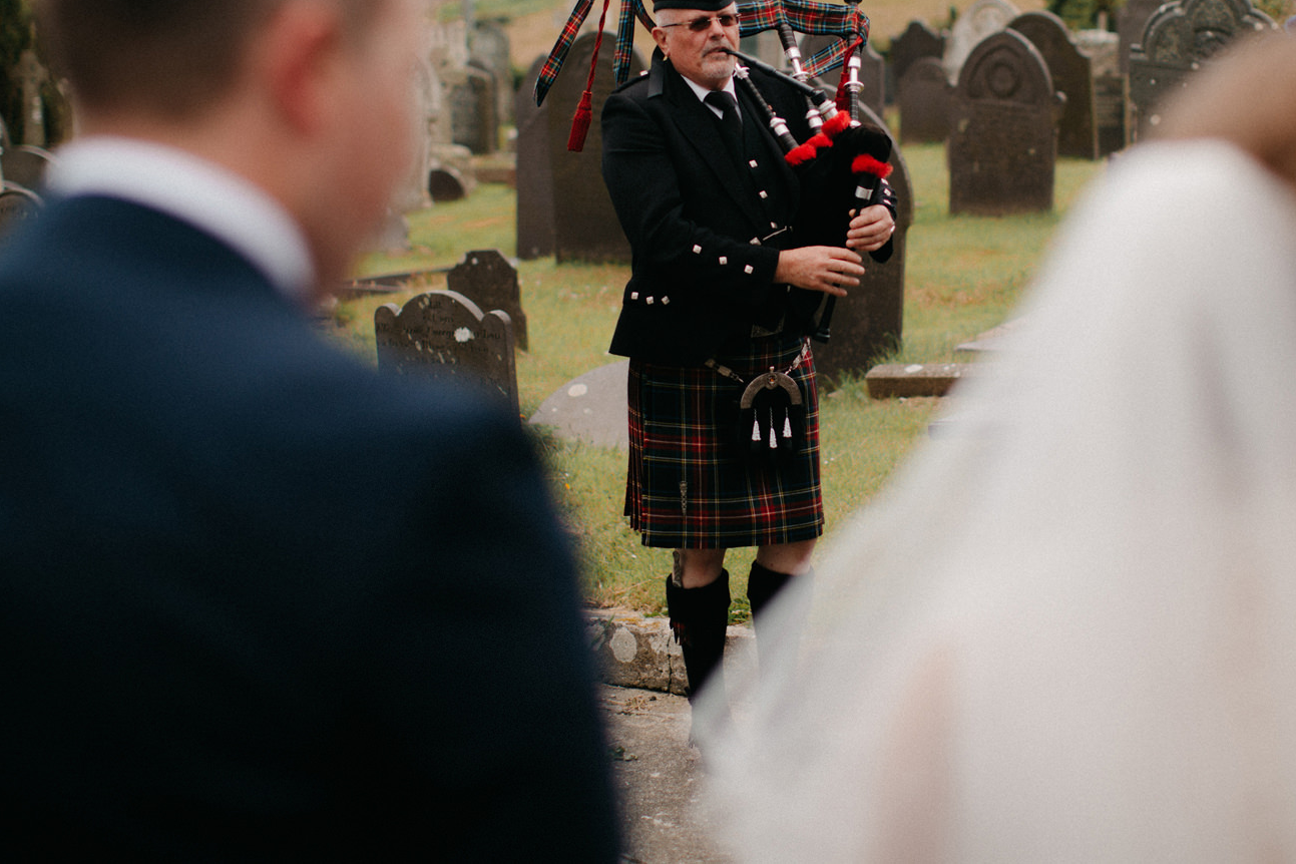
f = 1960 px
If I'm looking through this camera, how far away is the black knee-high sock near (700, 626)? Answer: About 4.91 m.
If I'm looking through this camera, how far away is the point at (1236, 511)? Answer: About 2.52 m.
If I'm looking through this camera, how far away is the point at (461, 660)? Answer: About 2.35 m.
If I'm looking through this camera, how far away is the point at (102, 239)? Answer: About 2.38 m.
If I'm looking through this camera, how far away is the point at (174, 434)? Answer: About 2.32 m.
